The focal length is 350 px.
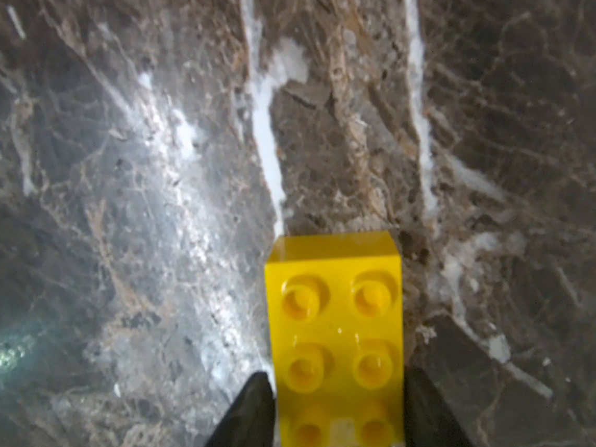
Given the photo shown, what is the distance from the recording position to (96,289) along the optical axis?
4.35 inches

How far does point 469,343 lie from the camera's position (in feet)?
0.34

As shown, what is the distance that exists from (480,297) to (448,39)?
68mm

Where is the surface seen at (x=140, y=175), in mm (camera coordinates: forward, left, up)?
(100, 42, 13)

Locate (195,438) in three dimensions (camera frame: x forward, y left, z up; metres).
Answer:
(0.121, 0.031, -0.062)

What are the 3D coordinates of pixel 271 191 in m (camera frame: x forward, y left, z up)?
(0.098, 0.007, 0.008)

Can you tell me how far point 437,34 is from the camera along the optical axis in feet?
0.27

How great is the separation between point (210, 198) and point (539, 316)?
10.2 cm

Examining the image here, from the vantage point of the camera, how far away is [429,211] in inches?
3.74

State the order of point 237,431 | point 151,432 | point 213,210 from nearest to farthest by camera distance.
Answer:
point 237,431 < point 213,210 < point 151,432

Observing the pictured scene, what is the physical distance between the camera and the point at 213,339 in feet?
0.36

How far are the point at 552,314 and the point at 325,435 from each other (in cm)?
7.3

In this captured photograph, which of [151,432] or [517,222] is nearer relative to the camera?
[517,222]

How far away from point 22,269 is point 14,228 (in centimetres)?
1.1

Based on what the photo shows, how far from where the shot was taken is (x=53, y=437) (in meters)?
0.12

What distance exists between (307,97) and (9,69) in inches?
3.04

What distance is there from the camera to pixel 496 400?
108 millimetres

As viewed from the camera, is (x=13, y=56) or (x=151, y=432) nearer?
(x=13, y=56)

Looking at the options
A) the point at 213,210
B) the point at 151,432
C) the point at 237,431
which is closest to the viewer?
the point at 237,431

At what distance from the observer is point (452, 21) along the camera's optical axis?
8.2cm

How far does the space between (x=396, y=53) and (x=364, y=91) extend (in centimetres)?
1.2

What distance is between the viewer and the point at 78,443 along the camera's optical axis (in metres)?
0.12

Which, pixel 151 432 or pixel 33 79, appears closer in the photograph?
pixel 33 79
